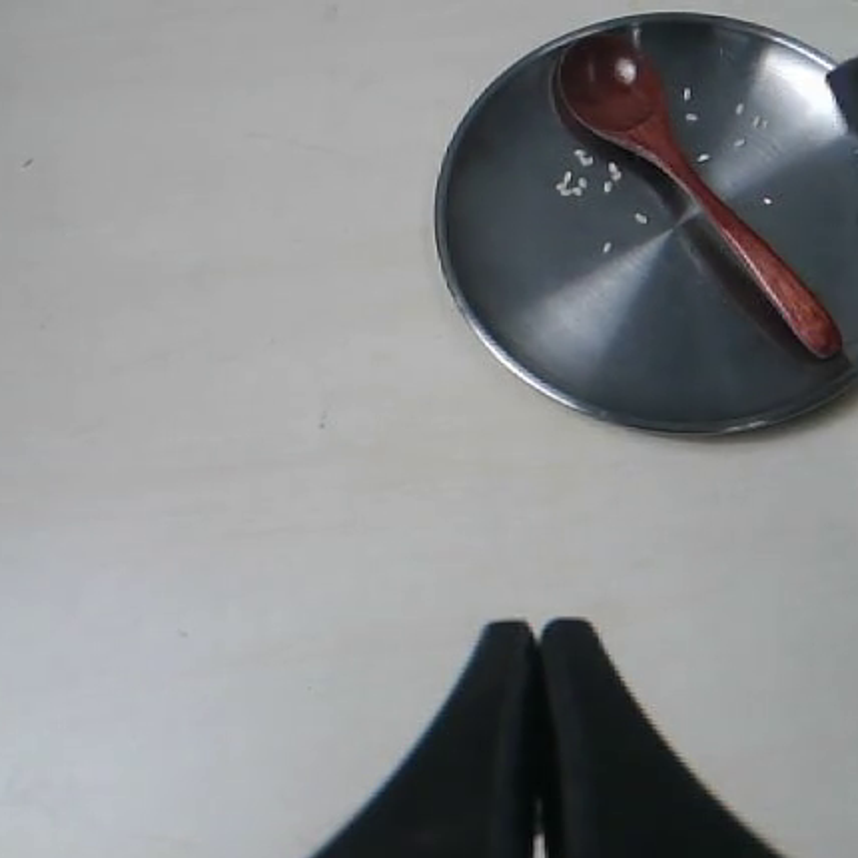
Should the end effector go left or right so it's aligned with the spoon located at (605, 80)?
right
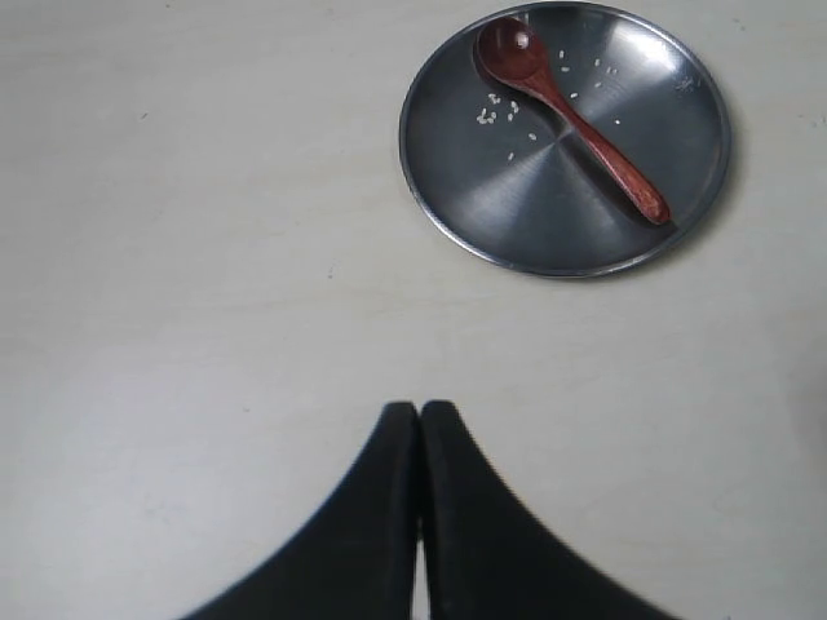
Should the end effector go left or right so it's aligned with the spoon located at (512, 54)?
right
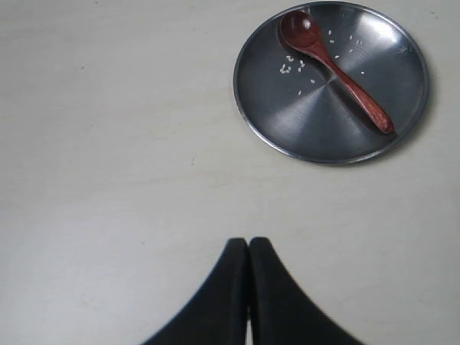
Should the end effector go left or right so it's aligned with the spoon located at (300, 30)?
right
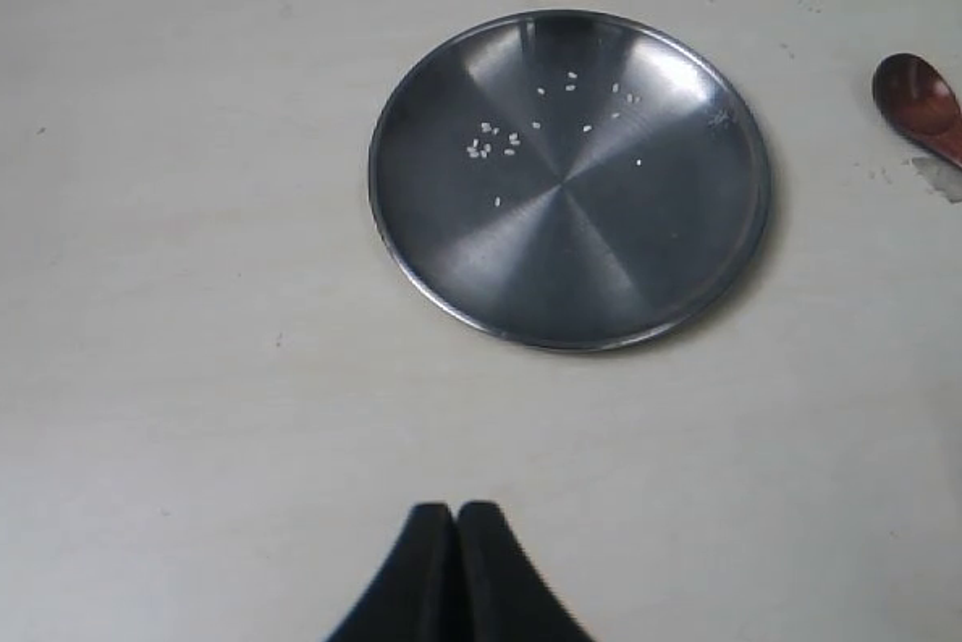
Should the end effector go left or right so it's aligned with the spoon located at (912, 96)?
right
